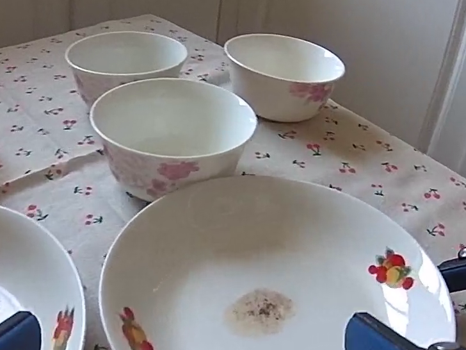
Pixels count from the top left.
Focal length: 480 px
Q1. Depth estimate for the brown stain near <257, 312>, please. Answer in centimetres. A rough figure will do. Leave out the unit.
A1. 25

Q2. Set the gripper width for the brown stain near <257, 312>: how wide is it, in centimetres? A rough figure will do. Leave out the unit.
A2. 4

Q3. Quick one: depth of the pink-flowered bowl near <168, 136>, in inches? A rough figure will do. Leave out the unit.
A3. 14

